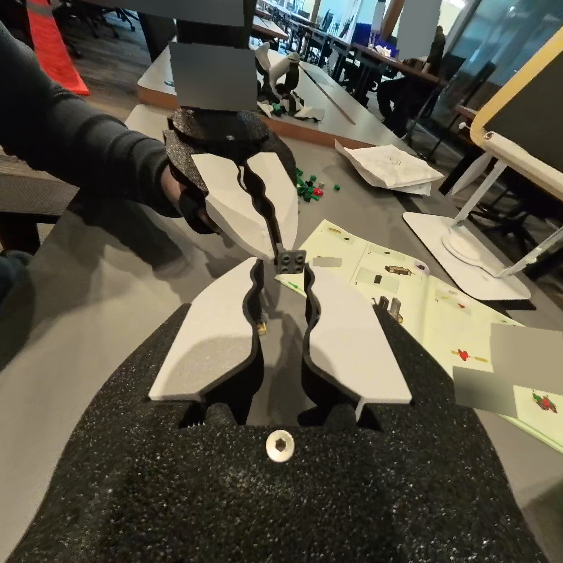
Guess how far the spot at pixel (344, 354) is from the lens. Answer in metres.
It's about 0.074 m away.
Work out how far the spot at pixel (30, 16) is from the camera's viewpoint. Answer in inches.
Around 64.7 in.
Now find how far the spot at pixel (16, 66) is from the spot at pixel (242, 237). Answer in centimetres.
Best guess: 30.8 cm.
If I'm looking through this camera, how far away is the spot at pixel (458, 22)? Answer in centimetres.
Close to 403.4 cm.
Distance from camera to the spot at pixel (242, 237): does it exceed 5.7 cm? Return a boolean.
true
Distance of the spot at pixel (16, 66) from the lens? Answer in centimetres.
Close to 23.1 cm.
